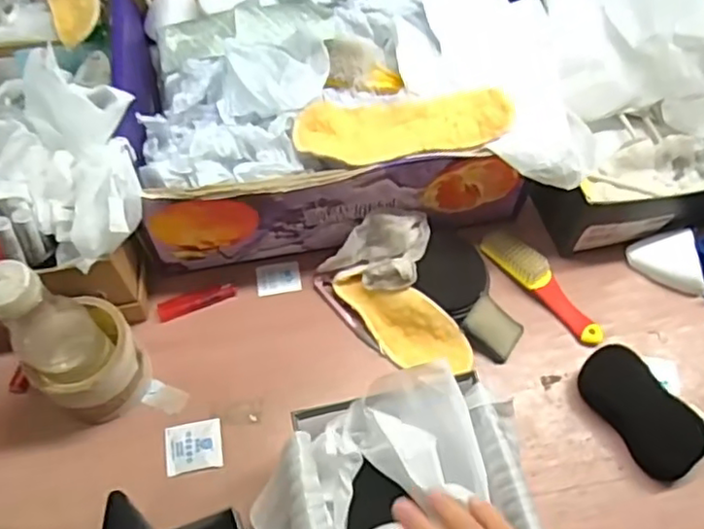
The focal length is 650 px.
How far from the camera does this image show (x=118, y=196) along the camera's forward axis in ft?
1.823

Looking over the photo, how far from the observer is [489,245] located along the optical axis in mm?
690

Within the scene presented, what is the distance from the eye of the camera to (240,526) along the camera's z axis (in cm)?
54.7

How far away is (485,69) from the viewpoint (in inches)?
24.38

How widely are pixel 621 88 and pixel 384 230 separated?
13.45 inches

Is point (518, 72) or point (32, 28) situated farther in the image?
point (32, 28)

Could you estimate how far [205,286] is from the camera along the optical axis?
2.249ft

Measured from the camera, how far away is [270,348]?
0.655m

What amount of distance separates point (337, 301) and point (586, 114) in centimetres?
38.3

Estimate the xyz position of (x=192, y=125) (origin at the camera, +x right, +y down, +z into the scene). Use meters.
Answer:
(-0.157, -0.136, 0.649)

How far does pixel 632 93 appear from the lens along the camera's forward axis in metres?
0.740

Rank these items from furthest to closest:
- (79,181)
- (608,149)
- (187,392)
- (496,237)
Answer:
(608,149)
(496,237)
(187,392)
(79,181)

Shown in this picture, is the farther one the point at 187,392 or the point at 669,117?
the point at 669,117

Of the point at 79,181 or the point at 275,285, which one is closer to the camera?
the point at 79,181

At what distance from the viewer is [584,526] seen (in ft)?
1.851

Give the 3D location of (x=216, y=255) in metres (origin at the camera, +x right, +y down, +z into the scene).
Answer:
(-0.139, -0.009, 0.676)

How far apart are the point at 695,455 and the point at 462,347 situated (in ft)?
0.755

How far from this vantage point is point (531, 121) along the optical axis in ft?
1.973

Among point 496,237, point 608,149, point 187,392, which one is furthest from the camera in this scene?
point 608,149

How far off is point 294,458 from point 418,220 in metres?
0.274

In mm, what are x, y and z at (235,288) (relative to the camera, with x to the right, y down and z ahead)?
(-121, 25, 682)

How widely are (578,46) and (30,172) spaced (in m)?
0.594

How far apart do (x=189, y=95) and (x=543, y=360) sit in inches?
16.86
